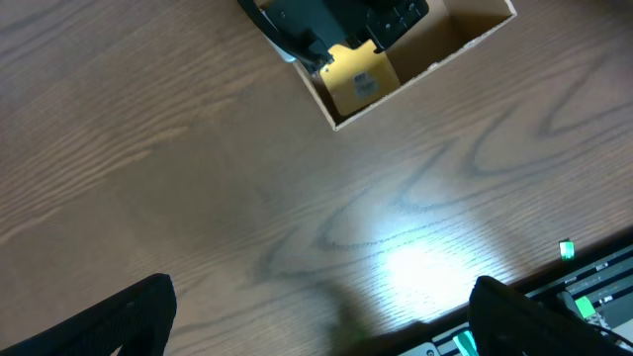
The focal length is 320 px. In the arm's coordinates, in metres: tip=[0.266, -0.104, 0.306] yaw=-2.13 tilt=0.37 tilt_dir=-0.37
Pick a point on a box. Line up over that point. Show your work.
Box: pixel (460, 21)
Spot straight below the gripper: (336, 182)
Offset right in the picture ≈ 0.139 m
Offset up in the picture ≈ 0.191 m
Picture right, in the arm's axes = (cos(yaw), sin(yaw)) = (cos(-2.13), sin(-2.13)) = (-0.531, -0.848)
Picture up, in the arm's axes = (-sin(yaw), cos(yaw)) = (0.848, -0.531)
Move = offset right · picture right + offset up · picture up = 0.139 · (-0.531, -0.848) + 0.191 · (0.848, -0.531) = (0.088, -0.219) m
New position = tip + move = (0.266, -0.104) + (0.088, -0.219) = (0.354, -0.323) m
Length of the move = √(0.088² + (-0.219)²) = 0.236 m
Lined up already (within 0.02 m)? 0.236 ≥ 0.02, so no
